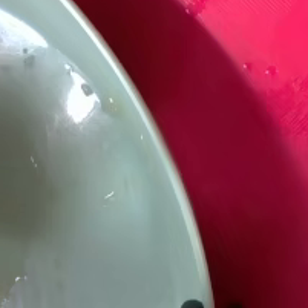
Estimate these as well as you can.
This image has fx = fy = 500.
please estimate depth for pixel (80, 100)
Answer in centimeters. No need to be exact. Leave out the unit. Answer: 11
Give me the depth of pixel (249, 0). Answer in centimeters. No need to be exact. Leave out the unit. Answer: 9
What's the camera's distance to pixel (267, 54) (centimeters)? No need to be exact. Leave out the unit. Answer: 9
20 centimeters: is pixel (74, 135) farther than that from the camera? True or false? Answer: False.
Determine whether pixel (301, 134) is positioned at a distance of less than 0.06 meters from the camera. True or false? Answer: False.
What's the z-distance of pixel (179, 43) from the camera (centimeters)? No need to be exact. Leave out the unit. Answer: 10
